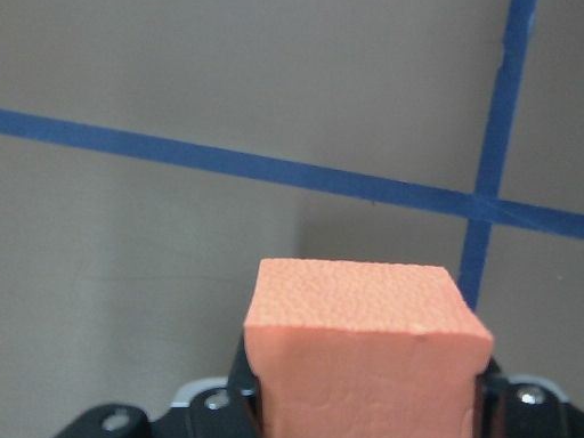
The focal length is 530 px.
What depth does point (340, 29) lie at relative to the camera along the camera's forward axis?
0.211 m

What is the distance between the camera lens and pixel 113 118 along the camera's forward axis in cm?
22.1

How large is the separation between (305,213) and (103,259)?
0.285ft

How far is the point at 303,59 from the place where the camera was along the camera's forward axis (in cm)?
21.3

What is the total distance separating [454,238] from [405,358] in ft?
0.335

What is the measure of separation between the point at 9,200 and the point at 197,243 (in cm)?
8.1

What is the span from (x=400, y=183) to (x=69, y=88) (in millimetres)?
140

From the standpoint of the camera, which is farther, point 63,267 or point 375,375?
point 63,267

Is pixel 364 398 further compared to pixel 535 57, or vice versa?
pixel 535 57

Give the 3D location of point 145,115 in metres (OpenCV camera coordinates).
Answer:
(-0.059, -0.042, 0.220)

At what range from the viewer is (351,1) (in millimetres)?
210

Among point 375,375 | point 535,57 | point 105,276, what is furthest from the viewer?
point 105,276

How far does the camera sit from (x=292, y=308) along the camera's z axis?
13.5cm

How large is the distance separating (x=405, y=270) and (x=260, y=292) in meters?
0.048

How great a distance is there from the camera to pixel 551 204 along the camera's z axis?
0.211 metres

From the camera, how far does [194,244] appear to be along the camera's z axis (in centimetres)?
22.4

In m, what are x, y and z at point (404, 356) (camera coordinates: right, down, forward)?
(0.027, 0.033, 0.125)

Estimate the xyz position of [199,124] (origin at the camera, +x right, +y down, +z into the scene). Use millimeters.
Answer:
(-38, -38, 219)

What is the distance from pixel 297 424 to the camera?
127mm

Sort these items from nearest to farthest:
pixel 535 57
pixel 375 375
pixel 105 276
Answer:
pixel 375 375 < pixel 535 57 < pixel 105 276

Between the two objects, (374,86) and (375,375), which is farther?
(374,86)

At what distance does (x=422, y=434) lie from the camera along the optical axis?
0.126 meters
